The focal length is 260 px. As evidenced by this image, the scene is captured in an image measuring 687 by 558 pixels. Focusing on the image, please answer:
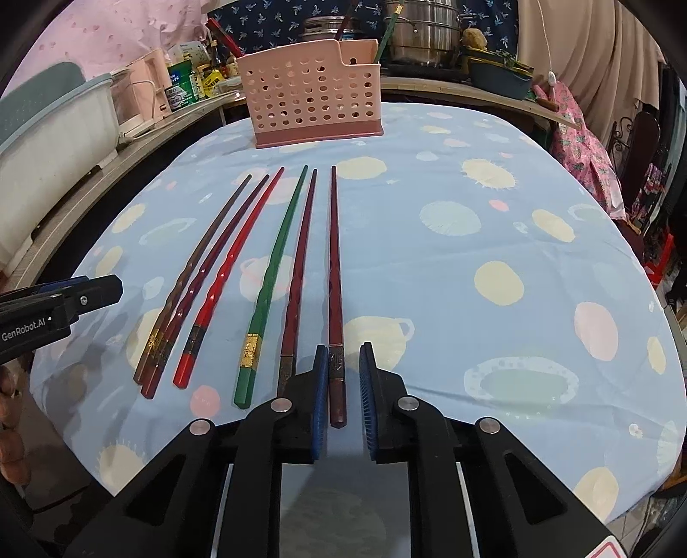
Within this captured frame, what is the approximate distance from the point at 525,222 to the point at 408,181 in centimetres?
11.4

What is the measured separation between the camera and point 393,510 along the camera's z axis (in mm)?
80

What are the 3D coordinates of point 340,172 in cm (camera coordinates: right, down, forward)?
(-0.5, -11.6, 25.0)

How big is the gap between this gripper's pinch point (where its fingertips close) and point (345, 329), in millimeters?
18

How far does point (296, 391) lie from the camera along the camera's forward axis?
8.6 cm

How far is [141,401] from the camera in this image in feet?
0.378

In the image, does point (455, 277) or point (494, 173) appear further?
point (494, 173)

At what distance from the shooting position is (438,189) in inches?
8.63

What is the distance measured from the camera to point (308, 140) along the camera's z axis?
320 mm

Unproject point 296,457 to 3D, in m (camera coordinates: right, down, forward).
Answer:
(-0.014, 0.048, 0.063)

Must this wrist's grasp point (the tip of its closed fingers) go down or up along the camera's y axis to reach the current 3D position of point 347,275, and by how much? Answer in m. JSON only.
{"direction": "up", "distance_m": 0.044}

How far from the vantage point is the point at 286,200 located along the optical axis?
22.6cm

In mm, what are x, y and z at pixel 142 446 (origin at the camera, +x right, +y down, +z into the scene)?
(-115, 90, 97)

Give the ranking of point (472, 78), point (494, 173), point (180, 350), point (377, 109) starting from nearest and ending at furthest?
point (180, 350)
point (494, 173)
point (377, 109)
point (472, 78)

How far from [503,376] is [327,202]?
184 mm

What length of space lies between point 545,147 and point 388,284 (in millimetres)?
984

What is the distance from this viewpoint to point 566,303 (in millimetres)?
131

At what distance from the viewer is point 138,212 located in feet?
0.886

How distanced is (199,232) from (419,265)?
0.624ft

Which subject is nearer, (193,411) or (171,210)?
(193,411)

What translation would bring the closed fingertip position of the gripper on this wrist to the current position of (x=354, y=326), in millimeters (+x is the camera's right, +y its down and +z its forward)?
(4, -16, 12)

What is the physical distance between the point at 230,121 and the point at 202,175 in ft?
1.793

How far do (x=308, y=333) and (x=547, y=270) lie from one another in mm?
167

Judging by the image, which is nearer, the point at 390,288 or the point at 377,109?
the point at 390,288

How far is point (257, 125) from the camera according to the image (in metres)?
0.311

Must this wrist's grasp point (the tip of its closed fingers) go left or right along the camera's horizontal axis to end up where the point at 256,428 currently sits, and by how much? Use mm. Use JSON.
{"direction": "left", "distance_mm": 26}

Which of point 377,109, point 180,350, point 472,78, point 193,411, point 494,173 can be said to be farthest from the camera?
point 472,78
